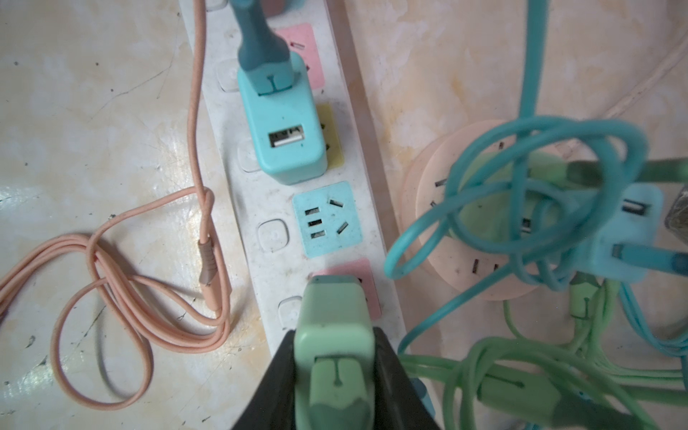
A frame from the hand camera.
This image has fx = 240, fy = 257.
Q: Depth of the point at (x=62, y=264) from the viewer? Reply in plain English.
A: The scene depth at the point at (x=62, y=264) is 0.155 m.
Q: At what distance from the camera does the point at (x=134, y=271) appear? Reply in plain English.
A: Seen from the camera, the point at (x=134, y=271) lies at a depth of 0.159 m.
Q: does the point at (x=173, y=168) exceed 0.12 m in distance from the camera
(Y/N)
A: Y
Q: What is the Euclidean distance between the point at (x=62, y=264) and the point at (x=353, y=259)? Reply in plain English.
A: From the point at (x=62, y=264) to the point at (x=353, y=259) it is 0.187 m.
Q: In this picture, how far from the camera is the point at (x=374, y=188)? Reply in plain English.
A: From the look of it, the point at (x=374, y=188) is 0.166 m from the camera.
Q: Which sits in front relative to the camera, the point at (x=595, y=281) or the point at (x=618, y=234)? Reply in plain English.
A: Weighing the point at (x=595, y=281) against the point at (x=618, y=234) for camera distance, the nearer is the point at (x=618, y=234).
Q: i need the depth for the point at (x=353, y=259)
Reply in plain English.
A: The estimated depth of the point at (x=353, y=259) from the camera is 0.136 m.
